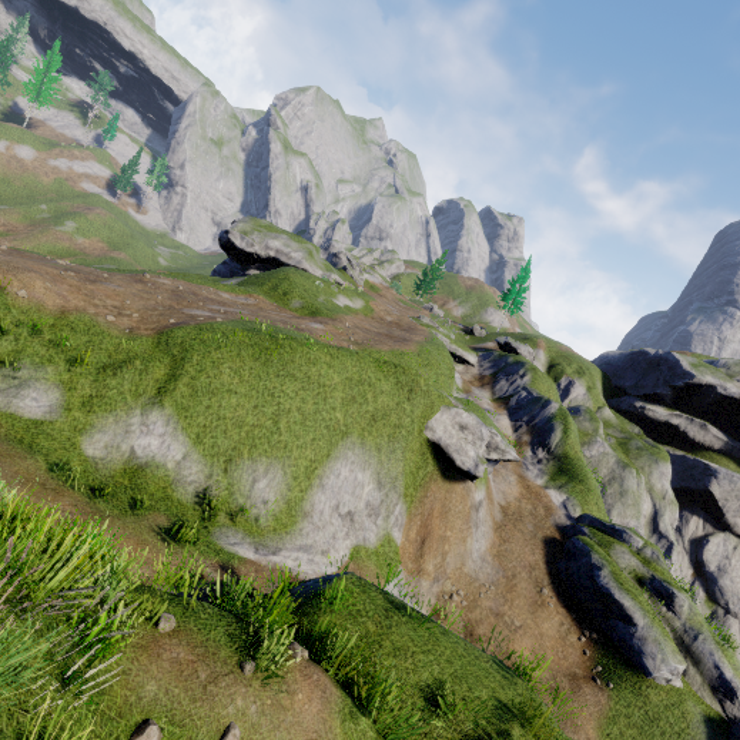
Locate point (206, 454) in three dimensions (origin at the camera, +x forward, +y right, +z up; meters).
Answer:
(15.29, -5.47, -2.83)

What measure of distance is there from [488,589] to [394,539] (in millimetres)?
4770

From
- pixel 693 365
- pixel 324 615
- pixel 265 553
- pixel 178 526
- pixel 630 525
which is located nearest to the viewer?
pixel 324 615

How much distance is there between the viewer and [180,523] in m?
13.1

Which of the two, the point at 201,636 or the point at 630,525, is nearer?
the point at 201,636

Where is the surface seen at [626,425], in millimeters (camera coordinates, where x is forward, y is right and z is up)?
(47633, 27179, -5942)

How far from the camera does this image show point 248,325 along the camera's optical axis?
65.8ft

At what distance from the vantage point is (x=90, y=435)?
14158 mm

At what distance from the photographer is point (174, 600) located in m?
6.46

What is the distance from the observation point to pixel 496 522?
22209 mm

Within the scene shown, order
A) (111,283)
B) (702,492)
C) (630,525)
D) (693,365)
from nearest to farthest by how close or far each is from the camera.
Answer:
(111,283), (630,525), (702,492), (693,365)

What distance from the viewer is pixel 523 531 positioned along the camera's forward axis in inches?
895

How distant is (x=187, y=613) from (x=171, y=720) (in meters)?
1.37

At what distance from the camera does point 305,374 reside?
18081 mm

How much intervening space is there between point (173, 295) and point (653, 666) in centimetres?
2577

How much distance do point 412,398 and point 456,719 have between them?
13371 millimetres

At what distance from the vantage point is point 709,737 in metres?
15.2

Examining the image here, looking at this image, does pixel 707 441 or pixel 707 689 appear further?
pixel 707 441

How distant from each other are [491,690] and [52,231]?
79.3 meters

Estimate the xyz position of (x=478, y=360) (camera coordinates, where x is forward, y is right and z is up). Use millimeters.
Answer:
(47342, 11323, 973)

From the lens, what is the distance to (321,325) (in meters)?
27.7

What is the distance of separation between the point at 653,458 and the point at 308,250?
127 feet

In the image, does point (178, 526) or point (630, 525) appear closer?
point (178, 526)
